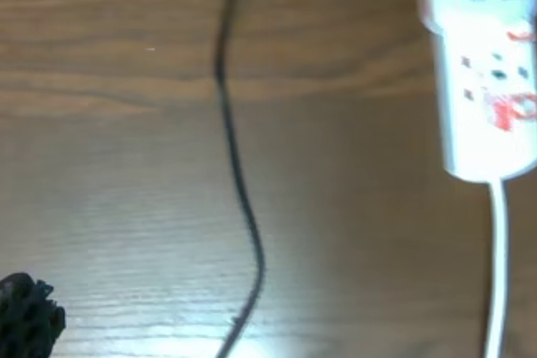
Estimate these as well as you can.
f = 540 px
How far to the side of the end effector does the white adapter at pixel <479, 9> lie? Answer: Right 11.2 centimetres.
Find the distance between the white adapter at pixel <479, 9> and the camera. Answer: About 33.3 centimetres.
